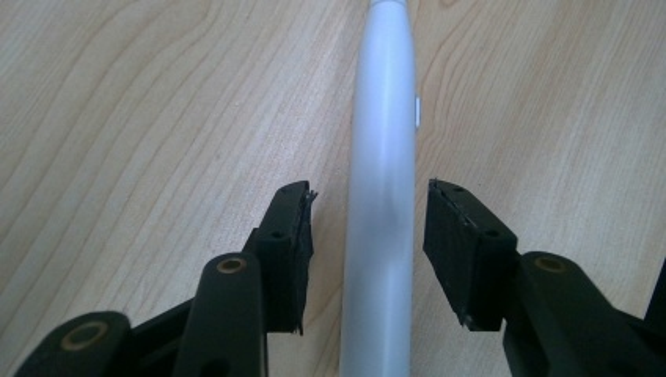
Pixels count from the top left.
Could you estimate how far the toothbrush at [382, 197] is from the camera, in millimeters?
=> 93 mm
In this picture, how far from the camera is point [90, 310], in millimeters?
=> 132 mm
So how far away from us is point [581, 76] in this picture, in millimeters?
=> 155 mm
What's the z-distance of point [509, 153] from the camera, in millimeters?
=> 149 mm
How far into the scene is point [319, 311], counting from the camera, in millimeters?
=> 137 mm
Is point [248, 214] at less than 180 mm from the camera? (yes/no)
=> yes
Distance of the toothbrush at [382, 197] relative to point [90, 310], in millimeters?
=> 124 mm
